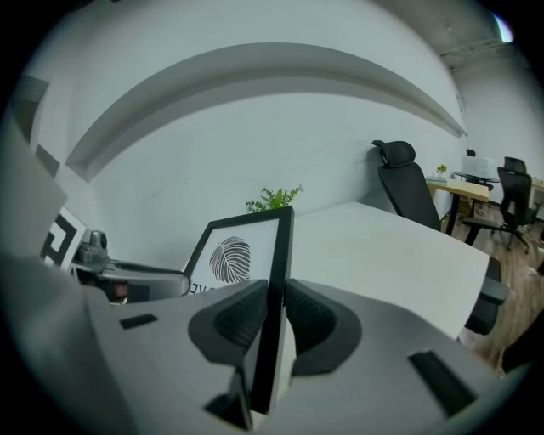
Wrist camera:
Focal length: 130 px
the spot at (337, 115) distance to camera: 52.3 centimeters
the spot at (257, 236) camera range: 14.9 centimeters
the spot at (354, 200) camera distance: 67.8 centimeters
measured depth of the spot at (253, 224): 15.9 centimeters
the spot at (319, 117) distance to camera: 51.4 centimeters
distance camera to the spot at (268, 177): 55.2 centimeters
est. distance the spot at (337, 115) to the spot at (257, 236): 74.0 centimeters
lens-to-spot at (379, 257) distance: 25.1 centimeters
